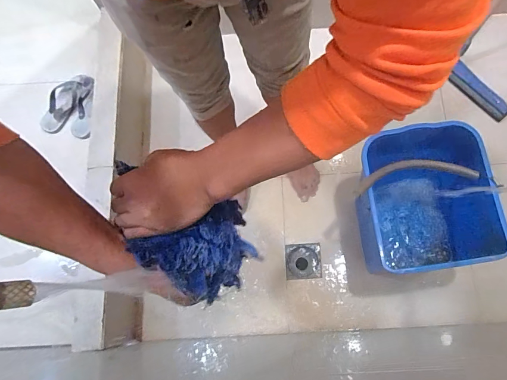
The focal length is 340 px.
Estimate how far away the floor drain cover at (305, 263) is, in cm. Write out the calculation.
Opposite edges: (285, 261), (321, 261)
Physical span ≈ 12.1 cm
Span in the image = 321 − 285 = 36 px
Distance from the camera = focal length × physical span / span in the image = 340 × 12.1 / 36 = 114.3 cm
